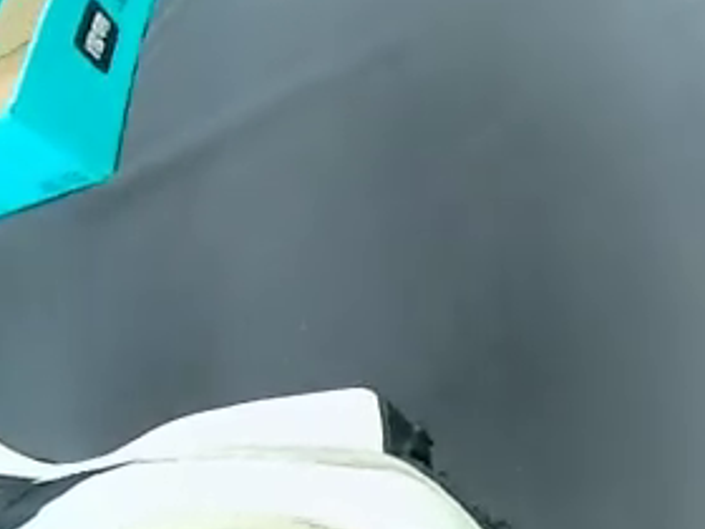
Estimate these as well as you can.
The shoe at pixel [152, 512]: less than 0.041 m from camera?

No

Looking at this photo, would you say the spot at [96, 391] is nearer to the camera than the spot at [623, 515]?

No

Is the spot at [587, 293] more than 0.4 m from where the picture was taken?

No

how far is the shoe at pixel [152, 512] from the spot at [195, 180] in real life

0.361 m

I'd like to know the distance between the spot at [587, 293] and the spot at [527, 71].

0.185 m

